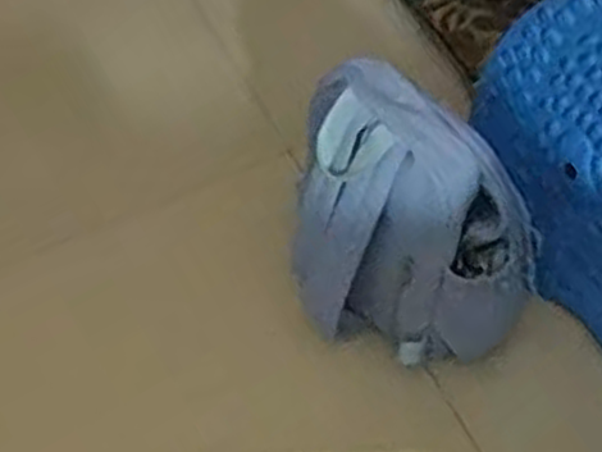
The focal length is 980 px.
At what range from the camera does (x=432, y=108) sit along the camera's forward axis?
0.98 m

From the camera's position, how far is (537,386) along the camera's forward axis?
1126 millimetres

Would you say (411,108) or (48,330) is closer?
(411,108)

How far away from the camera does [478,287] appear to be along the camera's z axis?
1.02 meters

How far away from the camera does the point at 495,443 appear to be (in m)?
1.13

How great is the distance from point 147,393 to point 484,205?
0.52 meters

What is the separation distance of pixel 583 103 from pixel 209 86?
1.24 metres

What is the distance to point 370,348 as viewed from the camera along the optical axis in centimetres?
108.8

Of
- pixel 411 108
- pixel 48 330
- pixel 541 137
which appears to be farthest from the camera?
pixel 48 330

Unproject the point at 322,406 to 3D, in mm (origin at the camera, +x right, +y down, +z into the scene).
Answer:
(24, 202, 1102)

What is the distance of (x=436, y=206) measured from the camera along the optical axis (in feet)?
3.14

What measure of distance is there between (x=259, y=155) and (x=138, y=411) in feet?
3.06

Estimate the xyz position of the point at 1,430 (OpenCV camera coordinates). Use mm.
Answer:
(-371, 256, 1273)

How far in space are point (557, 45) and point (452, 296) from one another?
0.959 ft

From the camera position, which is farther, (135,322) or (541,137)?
(135,322)

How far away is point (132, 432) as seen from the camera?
128.7 cm

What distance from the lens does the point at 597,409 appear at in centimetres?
109.7

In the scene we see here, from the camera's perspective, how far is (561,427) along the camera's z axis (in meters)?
1.11

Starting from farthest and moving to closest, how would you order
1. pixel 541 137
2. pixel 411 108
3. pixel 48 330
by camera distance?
pixel 48 330
pixel 541 137
pixel 411 108

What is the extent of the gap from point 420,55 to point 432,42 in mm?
73

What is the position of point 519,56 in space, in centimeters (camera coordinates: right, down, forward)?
(24.5, -19.1, 108.5)

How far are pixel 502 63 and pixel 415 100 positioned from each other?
0.627ft
